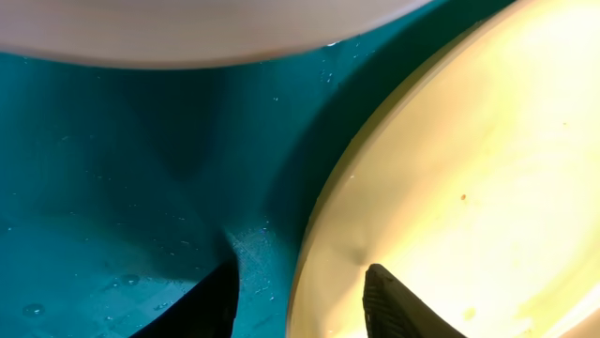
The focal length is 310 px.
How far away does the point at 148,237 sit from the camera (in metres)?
0.085

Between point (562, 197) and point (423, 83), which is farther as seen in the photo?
point (562, 197)

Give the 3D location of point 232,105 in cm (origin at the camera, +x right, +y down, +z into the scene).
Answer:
(-1.7, -1.6, 7.5)

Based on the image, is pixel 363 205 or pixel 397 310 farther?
pixel 363 205

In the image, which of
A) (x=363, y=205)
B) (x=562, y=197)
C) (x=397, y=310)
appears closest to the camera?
(x=397, y=310)

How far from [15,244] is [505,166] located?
0.464 ft

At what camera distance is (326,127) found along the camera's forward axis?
0.081 m

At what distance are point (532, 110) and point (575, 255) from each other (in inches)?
3.25

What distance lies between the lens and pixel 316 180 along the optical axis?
0.087 meters

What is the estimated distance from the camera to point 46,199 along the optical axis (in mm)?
74

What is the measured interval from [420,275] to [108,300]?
10.1 centimetres

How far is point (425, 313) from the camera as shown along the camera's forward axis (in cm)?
6.4

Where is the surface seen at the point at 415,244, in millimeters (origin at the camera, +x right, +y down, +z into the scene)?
(37, 24, 99)

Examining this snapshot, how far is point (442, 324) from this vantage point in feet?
0.197

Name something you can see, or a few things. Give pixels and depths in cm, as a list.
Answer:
- tray (112, 169): 7.5 cm

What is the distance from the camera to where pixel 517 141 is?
0.309ft

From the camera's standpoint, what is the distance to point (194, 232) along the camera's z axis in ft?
0.287

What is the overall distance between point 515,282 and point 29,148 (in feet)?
0.554
